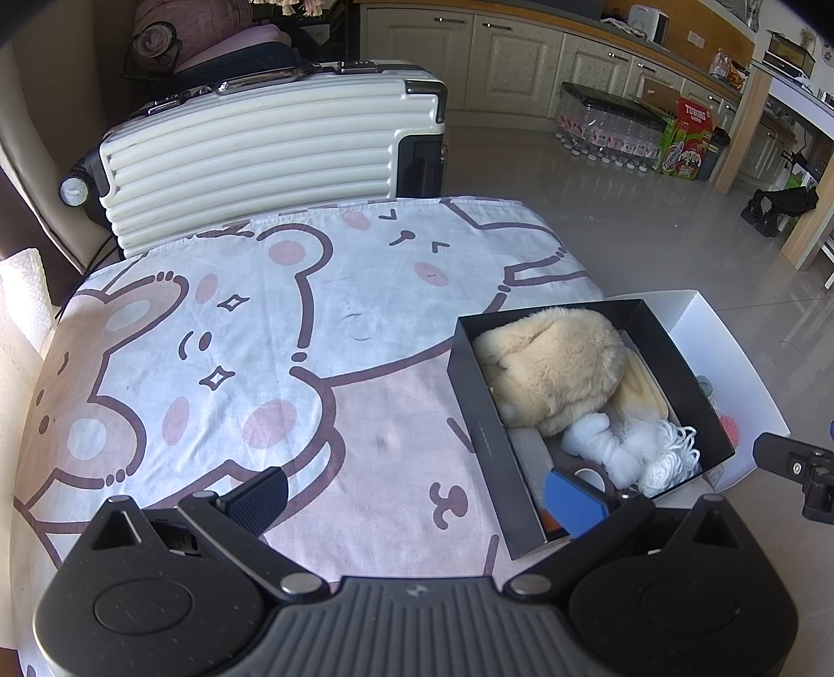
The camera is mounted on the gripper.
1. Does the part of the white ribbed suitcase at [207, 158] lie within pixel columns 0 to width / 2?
yes
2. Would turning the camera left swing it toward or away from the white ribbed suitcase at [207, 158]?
toward
